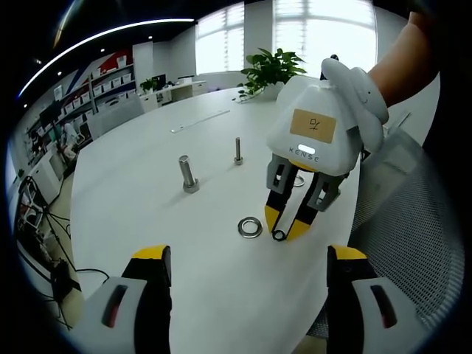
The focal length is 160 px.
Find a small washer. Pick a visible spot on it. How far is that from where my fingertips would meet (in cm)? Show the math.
Where the fingertips would meet: pixel (248, 254), depth ~ 11.6 cm
Small washer: pixel (248, 235), depth ~ 21.1 cm
Forward = object depth - fingertip depth = 21.1 - 11.6 = 9.5 cm
Right of the fingertips ~ 0.2 cm
Down from the fingertips ~ 1.8 cm
Distance = sqrt(forward**2 + right**2 + down**2) = sqrt(9.5**2 + 0.2**2 + 1.8**2) = 9.7 cm
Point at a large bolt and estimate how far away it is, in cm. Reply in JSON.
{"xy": [190, 184], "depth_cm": 27.0}
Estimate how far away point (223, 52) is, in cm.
278.6
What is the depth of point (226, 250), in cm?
19.4
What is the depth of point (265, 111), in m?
0.673
